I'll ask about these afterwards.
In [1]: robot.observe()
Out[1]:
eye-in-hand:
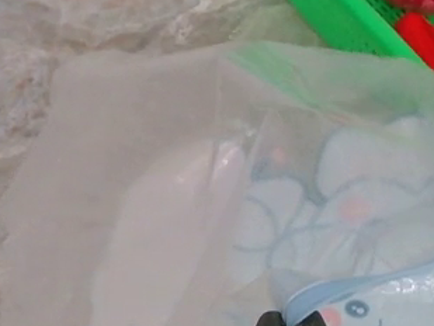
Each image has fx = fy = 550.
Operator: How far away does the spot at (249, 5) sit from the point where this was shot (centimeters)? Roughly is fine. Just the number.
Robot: 43
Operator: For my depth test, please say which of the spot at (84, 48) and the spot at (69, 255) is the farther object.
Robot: spot at (84, 48)
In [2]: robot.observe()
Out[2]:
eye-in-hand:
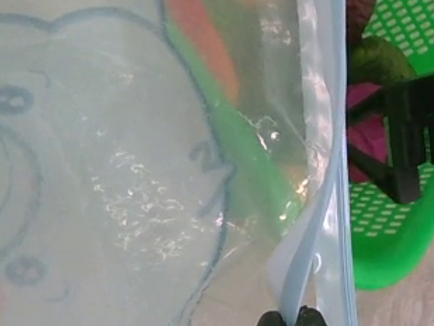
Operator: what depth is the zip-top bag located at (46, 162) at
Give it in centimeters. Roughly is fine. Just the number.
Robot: 31
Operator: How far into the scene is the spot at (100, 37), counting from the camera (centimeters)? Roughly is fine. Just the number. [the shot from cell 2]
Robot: 34
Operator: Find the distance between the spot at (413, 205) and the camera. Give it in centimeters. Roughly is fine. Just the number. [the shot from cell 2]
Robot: 35
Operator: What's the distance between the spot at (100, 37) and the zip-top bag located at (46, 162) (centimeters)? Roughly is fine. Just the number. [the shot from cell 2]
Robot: 8
